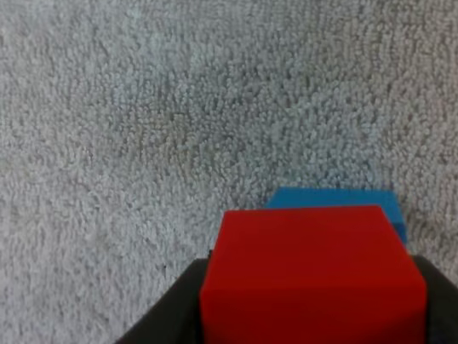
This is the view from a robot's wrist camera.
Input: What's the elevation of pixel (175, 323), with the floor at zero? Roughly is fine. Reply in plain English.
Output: Pixel (175, 323) is 10 centimeters above the floor.
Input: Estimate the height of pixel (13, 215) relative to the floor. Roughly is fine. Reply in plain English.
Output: Relative to the floor, the height of pixel (13, 215) is 0 centimeters.
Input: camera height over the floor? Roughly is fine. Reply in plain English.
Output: The camera is 18 centimeters above the floor.
